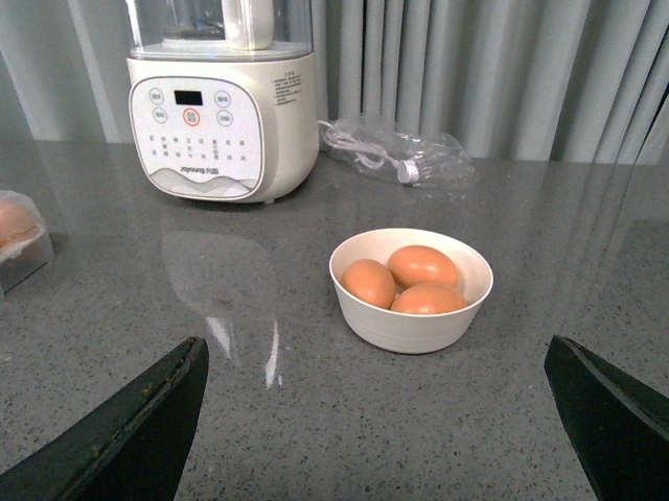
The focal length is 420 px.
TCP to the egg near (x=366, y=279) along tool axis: 17.8 cm.
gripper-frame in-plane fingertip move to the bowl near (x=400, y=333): Right by 3.5 cm / down by 11.2 cm.
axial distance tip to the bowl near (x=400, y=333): 13.6 cm.
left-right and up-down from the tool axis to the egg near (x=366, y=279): Right by 1.4 cm / down by 9.7 cm.
